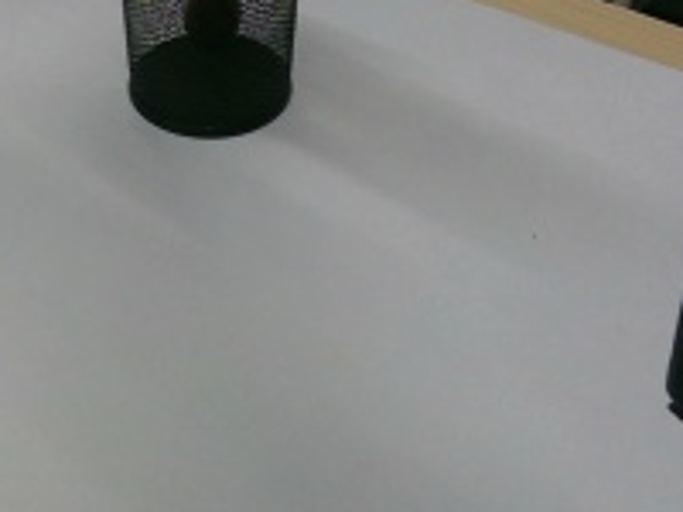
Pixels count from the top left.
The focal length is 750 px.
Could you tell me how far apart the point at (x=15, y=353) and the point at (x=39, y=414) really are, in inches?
Looks like 1 inch.
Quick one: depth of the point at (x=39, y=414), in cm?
24 centimeters.
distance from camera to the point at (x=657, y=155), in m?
Estimated at 0.37 meters.
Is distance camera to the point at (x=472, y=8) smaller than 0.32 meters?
No.
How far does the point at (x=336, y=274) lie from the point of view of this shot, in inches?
I'd estimate 12 inches.
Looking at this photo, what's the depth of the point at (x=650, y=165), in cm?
36 centimeters or so.
